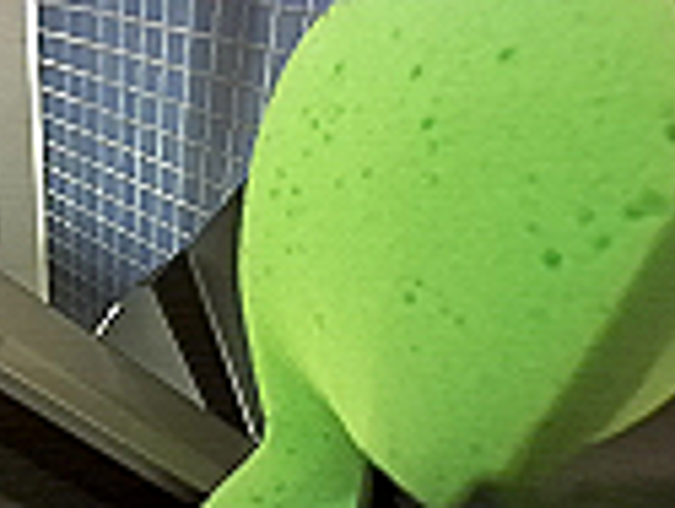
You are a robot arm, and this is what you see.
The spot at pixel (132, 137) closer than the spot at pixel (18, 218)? Yes.
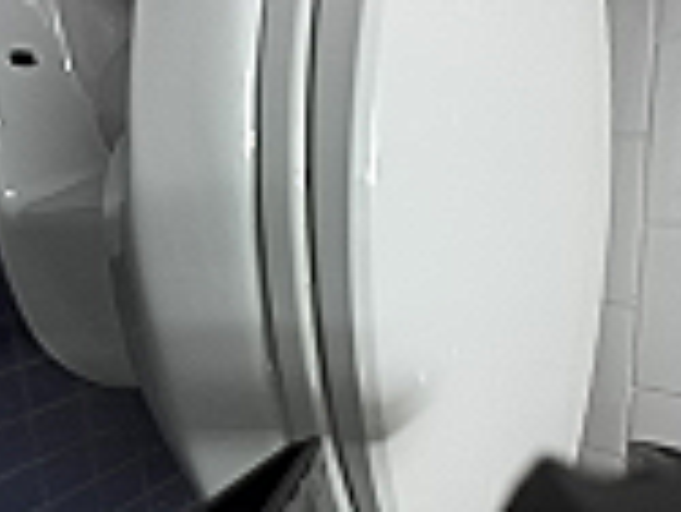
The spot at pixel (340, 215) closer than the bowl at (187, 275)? Yes.
